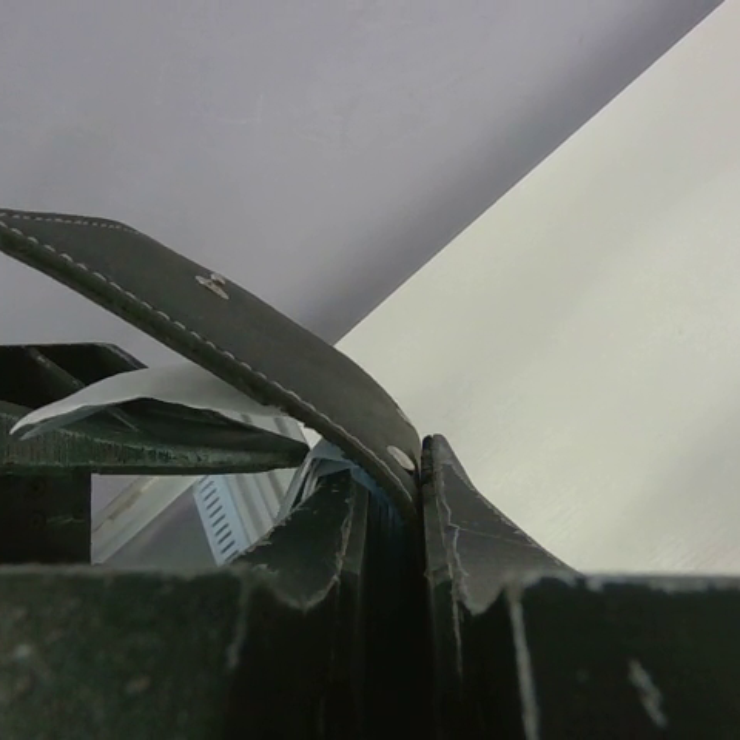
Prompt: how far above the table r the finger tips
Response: The fingertips are 13.0 inches off the table.

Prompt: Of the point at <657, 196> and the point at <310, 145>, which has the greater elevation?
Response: The one that's higher is the point at <310, 145>.

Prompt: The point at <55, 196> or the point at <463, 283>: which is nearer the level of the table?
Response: Of the point at <55, 196> and the point at <463, 283>, the point at <463, 283> is lower.

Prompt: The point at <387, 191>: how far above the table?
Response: The point at <387, 191> is 2.4 inches above the table.

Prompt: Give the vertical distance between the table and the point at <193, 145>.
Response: Measured up from the table, the point at <193, 145> is at 8.5 inches.

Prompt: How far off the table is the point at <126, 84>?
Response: Relative to the table, the height of the point at <126, 84> is 11.0 inches.

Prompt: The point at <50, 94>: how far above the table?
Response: Relative to the table, the height of the point at <50, 94> is 12.2 inches.

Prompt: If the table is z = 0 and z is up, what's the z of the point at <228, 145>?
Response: The point at <228, 145> is 7.7 inches above the table.

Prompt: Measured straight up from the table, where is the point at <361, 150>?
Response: The point at <361, 150> is 4.4 inches above the table.

